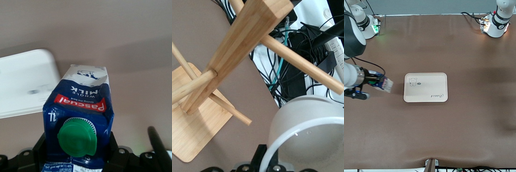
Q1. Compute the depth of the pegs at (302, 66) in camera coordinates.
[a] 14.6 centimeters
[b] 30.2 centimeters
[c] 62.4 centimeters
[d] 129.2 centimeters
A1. [a] 14.6 centimeters

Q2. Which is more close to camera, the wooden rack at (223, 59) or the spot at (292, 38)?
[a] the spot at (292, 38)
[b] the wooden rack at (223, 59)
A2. [b] the wooden rack at (223, 59)

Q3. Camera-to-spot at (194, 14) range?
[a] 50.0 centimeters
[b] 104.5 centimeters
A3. [a] 50.0 centimeters

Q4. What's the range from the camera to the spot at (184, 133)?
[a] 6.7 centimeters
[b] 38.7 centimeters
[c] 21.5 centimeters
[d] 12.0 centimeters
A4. [b] 38.7 centimeters

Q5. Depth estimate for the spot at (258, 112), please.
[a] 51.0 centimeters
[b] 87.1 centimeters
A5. [a] 51.0 centimeters

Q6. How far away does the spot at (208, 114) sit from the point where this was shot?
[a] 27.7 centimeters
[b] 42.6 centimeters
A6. [b] 42.6 centimeters

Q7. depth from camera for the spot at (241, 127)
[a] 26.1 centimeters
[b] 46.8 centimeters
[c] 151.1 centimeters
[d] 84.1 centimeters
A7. [b] 46.8 centimeters

